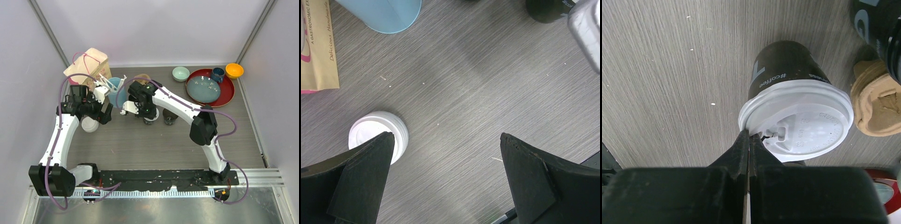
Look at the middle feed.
the loose lid seen at column 365, row 132 left or right of hand ... Left
fingertips to the loose lid seen at column 365, row 132 along approach axis ... 75 mm
